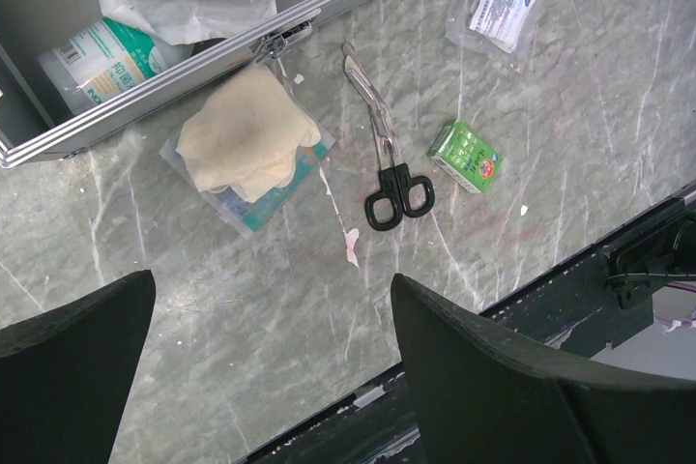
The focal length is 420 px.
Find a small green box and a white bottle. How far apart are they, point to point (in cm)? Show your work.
Small green box: pixel (461, 154), depth ~ 32.7 cm
White bottle: pixel (113, 55), depth ~ 21.4 cm
Offset in the image plane ~ 22.9 cm
Depth offset = 32.7 - 21.4 = 11.3 cm
Distance = sqrt(offset in the image plane**2 + depth offset**2) = sqrt(22.9**2 + 11.3**2) = 25.5 cm
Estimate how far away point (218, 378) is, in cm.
32.1
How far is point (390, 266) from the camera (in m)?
0.349
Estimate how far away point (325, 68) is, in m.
0.300
